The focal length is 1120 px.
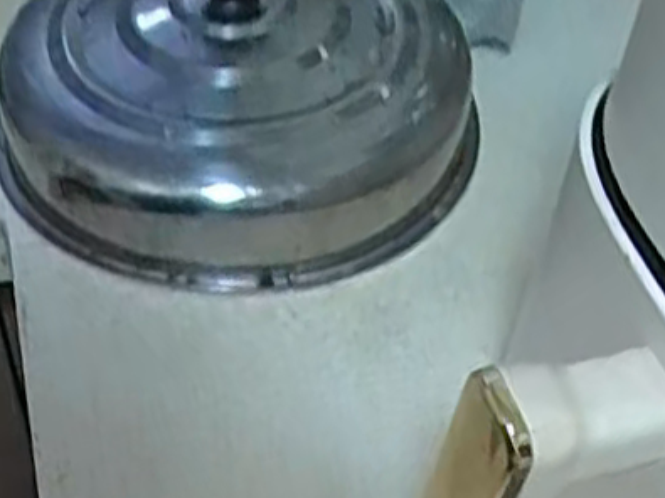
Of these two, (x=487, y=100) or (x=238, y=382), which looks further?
(x=487, y=100)

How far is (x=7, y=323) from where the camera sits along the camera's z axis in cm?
64.2

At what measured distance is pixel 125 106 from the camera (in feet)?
1.84

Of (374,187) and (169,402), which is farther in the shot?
(374,187)

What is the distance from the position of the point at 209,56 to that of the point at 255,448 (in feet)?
0.69

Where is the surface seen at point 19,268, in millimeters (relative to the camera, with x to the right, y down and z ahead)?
(-160, 10, 562)

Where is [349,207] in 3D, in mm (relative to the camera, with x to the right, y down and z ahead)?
(8, -20, 542)

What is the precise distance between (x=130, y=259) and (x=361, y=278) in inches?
4.59

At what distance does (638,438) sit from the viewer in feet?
1.02

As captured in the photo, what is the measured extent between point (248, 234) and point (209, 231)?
0.061 feet

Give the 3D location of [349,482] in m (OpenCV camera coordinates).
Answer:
(0.007, 0.097, 0.462)

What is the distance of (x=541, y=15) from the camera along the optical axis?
72.4 centimetres

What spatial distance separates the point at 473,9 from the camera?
71.1cm

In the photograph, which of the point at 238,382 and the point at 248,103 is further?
the point at 248,103

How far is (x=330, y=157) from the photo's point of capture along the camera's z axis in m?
0.54

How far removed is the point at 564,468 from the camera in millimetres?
309

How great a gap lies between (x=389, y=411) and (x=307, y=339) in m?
0.06

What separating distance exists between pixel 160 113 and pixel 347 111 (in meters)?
0.09

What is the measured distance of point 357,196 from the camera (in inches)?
21.26

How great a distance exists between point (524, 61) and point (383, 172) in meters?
0.20

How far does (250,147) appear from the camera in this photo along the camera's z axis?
21.80 inches

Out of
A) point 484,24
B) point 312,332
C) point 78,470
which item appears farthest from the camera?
point 484,24

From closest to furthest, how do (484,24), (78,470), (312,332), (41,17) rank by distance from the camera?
(78,470)
(312,332)
(41,17)
(484,24)
